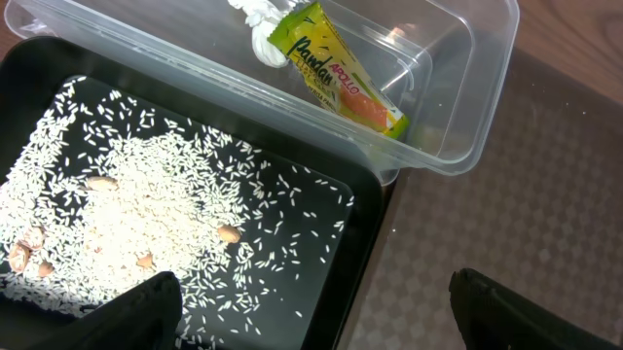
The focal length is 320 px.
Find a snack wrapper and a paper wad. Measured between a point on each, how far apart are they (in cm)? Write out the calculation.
Snack wrapper: at (341, 72), depth ≈ 25.2 cm
Paper wad: at (258, 20), depth ≈ 25.2 cm
Offset across the image ≈ 7.8 cm
Depth offset = 25.2 - 25.2 = 0.0 cm
Straight-line distance = √(offset across the image² + depth offset²) = √(7.8² + 0.0²) = 7.8 cm
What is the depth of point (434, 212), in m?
0.29
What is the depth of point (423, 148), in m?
0.24
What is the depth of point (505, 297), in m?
0.07
